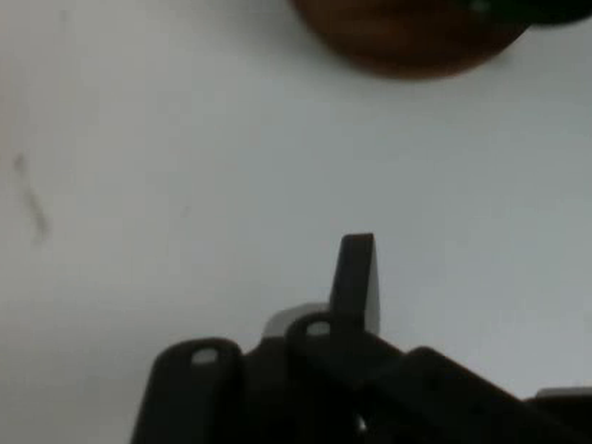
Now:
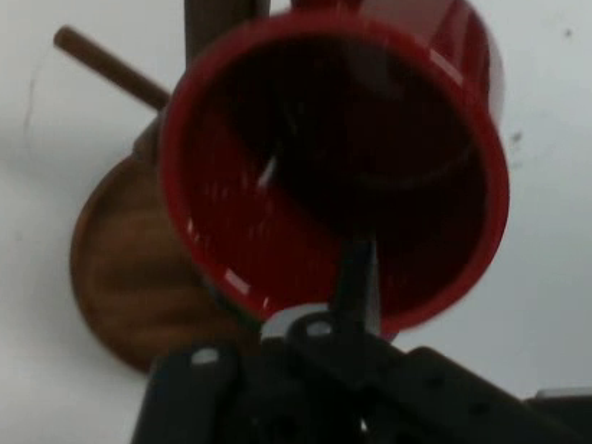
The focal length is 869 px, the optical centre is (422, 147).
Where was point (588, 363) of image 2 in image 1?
out of view
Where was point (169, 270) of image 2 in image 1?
out of view
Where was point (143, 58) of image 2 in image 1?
out of view
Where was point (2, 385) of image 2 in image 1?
[225, 74]
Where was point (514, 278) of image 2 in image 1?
out of view
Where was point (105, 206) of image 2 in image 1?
out of view
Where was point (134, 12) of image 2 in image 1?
out of view
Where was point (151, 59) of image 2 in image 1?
out of view
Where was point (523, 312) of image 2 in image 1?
out of view
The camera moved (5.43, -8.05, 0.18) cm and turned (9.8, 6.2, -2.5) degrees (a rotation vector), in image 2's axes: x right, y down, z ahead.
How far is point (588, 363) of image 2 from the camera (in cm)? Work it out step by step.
Same point in image 1: out of view, so can't triangulate
Estimated depth: about 48.7 cm
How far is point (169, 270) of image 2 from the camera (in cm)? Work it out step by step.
Same point in image 1: out of view, so can't triangulate
Estimated depth: about 43.9 cm
